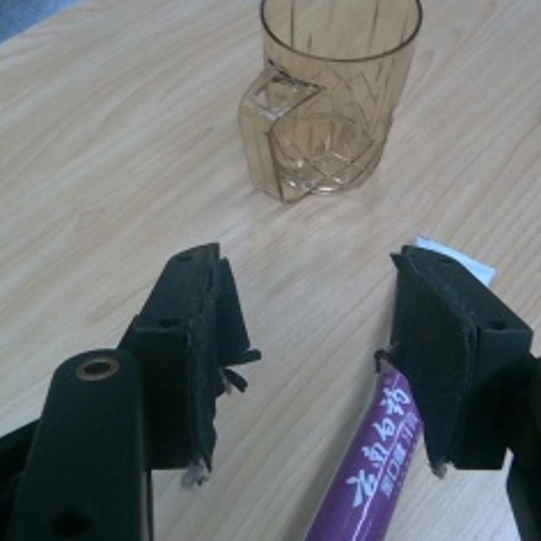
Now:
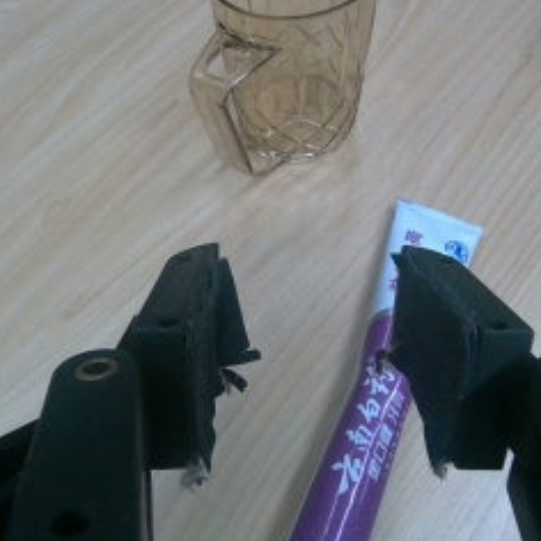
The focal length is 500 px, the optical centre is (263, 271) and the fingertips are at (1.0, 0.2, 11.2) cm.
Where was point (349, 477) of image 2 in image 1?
[363, 492]
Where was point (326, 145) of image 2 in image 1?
[352, 180]
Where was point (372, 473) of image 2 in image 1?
[385, 489]
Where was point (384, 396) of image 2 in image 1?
[399, 417]
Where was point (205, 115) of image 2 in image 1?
[247, 141]
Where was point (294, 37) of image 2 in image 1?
[330, 79]
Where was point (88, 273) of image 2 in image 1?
[116, 281]
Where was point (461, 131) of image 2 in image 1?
[478, 179]
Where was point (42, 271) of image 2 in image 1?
[72, 275]
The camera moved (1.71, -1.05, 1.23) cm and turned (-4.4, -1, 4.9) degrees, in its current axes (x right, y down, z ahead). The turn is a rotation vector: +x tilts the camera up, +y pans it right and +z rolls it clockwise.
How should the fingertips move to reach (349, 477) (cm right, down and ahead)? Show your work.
In image 1: (363, 492)
Lens distortion: small
Corrected for the turn = (363, 492) rotated by (4.4, 1, -4.9) degrees = (385, 439)
Shift in y = 439 − 477 = -38 px
Pixels from centre = 439 − 271 = 168 px
Depth = (focal length × move down − pixels from centre × move ahead) / shift = (500 × (-1.05) − 168 × 1.23) / (-38) = (-525 − 206.64) / (-38) = -731.64 / (-38) = 19.3 cm
Right of the camera = (x − centre x) × depth / focal length = (349 − 263) × 19.3 / 500 = 3.3 cm
Down from the camera = (y − centre y) × depth / focal length = (477 − 271) × 19.3 / 500 = 8.0 cm
From the fingertips = (right, down, depth) − fingertips = (3.3, 8.0, 19.3) − (1.0, 0.2, 11.2) = (2.3, 7.8, 8.1) cm
Would closing now pinch that exact spot? no
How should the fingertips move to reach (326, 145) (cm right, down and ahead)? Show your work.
In image 1: (352, 180)
Lens distortion: small
Corrected for the turn = (352, 180) rotated by (4.4, 1, -4.9) degrees = (353, 132)
Shift in x = 353 − 326 = 27 px
Pixels from centre = 353 − 263 = 90 px
Depth = (focal length × move right − pixels from centre × move ahead) / shift = (500 × 1.71 − 90 × 1.23) / 27 = (855 − 110.7) / 27 = 744.3 / 27 = 27.6 cm
Right of the camera = (x − centre x) × depth / focal length = (326 − 263) × 27.6 / 500 = 3.5 cm
Down from the camera = (y − centre y) × depth / focal length = (145 − 271) × 27.6 / 500 = -7.0 cm
From the fingertips = (right, down, depth) − fingertips = (3.5, -7.0, 27.6) − (1.0, 0.2, 11.2) = (2.5, -7.2, 16.4) cm
Would closing now pinch that exact spot? no
